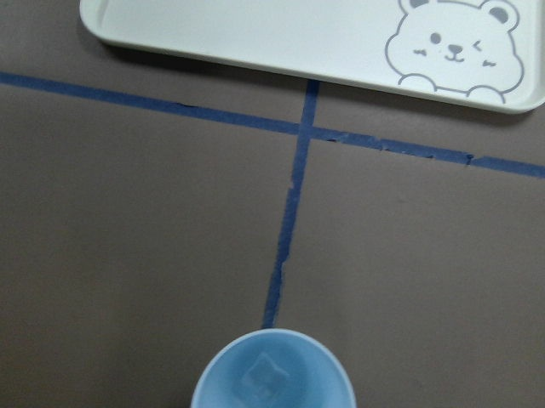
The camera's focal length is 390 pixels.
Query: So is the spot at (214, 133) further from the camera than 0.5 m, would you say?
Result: no
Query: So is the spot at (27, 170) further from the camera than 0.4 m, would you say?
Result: no
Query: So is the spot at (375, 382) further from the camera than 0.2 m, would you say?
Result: yes
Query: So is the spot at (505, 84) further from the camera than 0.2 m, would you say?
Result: yes
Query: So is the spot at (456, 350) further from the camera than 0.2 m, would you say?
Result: yes
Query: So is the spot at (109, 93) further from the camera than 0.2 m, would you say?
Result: yes
